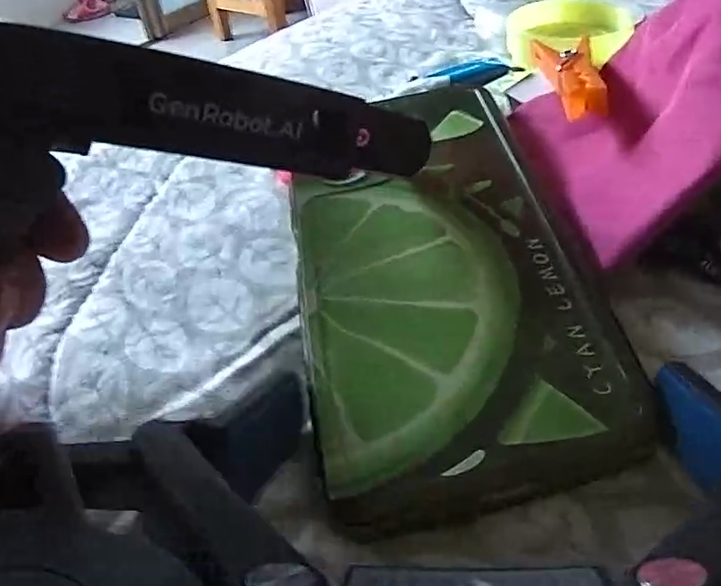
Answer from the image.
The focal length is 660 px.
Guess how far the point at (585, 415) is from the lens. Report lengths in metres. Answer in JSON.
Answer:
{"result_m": 0.119}
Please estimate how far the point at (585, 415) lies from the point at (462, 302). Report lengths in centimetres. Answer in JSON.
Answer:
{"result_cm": 3.4}
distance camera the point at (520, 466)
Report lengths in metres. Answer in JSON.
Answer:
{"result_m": 0.116}
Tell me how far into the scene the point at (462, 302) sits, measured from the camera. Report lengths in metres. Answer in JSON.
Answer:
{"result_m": 0.136}
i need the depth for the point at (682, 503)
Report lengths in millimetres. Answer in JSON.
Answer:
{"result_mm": 109}
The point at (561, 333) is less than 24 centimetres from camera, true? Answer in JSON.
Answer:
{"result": true}
